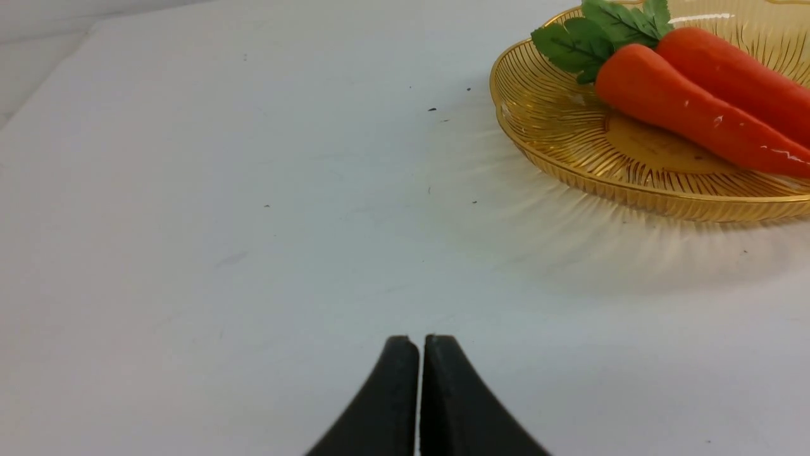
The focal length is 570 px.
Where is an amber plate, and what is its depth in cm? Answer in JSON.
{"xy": [609, 154], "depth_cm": 36.0}
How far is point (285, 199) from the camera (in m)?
0.37
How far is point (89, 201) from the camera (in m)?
0.40
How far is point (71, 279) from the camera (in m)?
0.34
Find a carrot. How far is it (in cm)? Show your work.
Location: (716, 65)
Endpoints: (729, 103), (755, 58)
Apparent span = sqrt((755 - 729)^2 + (103 - 58)^2) = 52 px
Actual span ≈ 2.9 cm
Distance = focal length * actual span / apparent span = 570 * 2.9 / 52 = 31.8 cm
